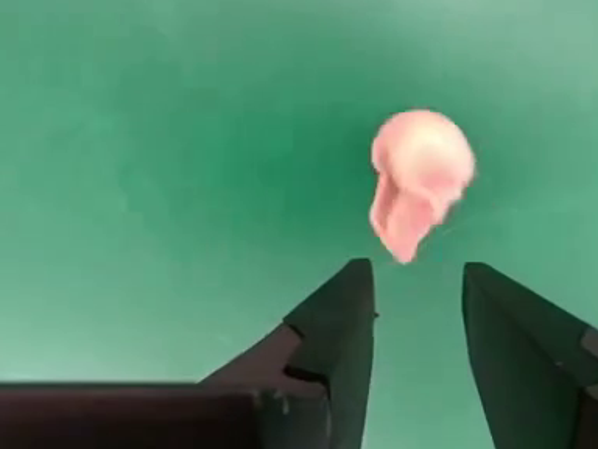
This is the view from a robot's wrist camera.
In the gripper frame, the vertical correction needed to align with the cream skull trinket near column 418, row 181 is 17 millimetres up.
